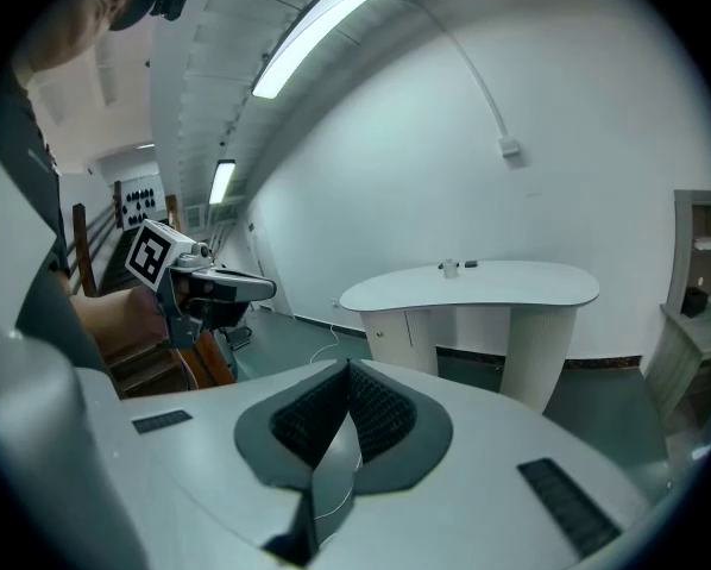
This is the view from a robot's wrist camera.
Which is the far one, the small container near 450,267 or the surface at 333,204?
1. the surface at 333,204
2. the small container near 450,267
1
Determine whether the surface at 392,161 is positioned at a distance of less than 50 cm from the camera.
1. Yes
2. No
2
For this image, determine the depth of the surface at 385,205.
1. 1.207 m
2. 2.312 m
1
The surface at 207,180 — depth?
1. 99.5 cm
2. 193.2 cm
2
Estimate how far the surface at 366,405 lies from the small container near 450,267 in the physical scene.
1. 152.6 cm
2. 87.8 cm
2
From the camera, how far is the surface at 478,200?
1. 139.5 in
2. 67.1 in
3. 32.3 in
3
